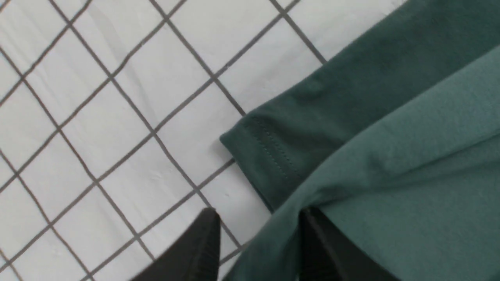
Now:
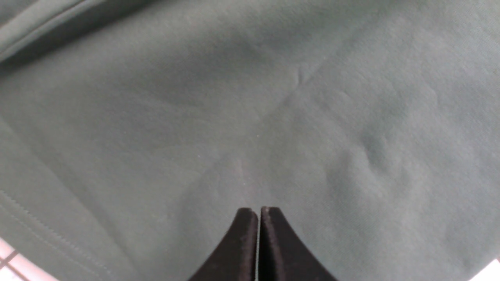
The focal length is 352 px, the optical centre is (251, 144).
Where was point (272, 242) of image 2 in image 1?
on the gripper
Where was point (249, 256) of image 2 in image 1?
on the gripper
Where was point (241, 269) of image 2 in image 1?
on the gripper
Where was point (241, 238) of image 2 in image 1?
on the gripper
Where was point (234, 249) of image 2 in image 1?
on the gripper
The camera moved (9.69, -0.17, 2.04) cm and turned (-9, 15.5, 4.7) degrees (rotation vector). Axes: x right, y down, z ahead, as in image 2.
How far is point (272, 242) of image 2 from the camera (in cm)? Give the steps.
Match in image 1: it moves with the camera, so can't triangulate
Depth ≈ 9.1 cm
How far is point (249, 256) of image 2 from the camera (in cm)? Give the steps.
Match in image 1: it moves with the camera, so can't triangulate
Depth ≈ 8.4 cm
